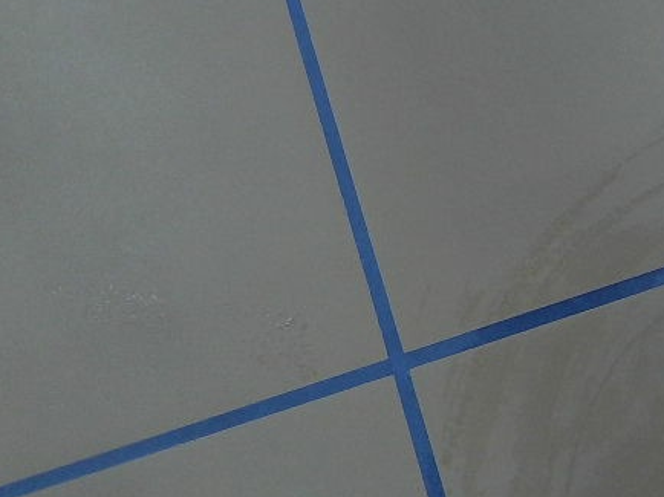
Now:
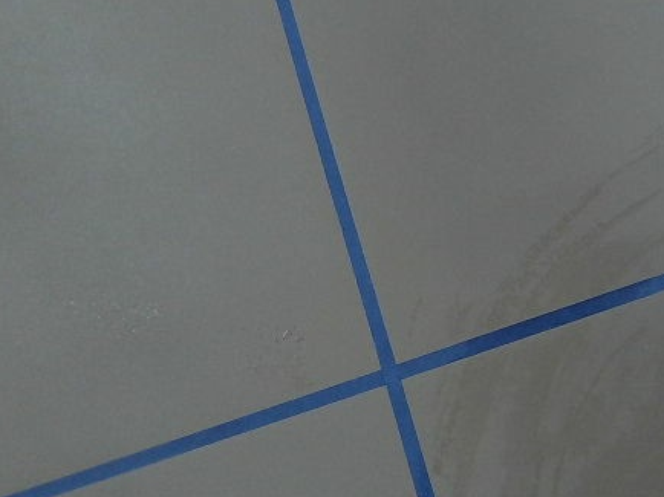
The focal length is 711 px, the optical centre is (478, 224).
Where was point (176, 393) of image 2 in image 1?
[177, 381]
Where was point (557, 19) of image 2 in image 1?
out of view
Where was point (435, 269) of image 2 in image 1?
[444, 255]
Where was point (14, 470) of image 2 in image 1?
[11, 458]
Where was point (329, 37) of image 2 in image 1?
[334, 11]
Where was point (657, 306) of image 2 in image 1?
out of view
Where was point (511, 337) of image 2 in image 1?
[523, 325]
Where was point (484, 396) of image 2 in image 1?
[495, 387]
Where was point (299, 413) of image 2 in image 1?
[303, 403]
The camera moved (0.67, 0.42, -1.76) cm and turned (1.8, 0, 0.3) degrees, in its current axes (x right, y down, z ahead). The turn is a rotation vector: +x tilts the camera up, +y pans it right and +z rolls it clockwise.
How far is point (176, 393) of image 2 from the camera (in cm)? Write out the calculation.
Match in image 1: (177, 381)
Lens distortion: small
With the camera's turn undone = (177, 381) rotated by (-1.8, 0, -0.3) degrees = (176, 406)
Parallax in y = 406 - 393 = 13 px
Pixels from centre = 406 - 224 = 182 px
Depth = (focal length · move down - pixels from centre · move ahead) / parallax = (711 · 0.42 - 182 · (-1.76)) / 13 = (298.62 - (-320.32)) / 13 = 618.94 / 13 = 47.6 cm
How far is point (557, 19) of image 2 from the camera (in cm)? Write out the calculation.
Match in image 1: out of view, so can't triangulate
Estimated depth ≈ 49.1 cm
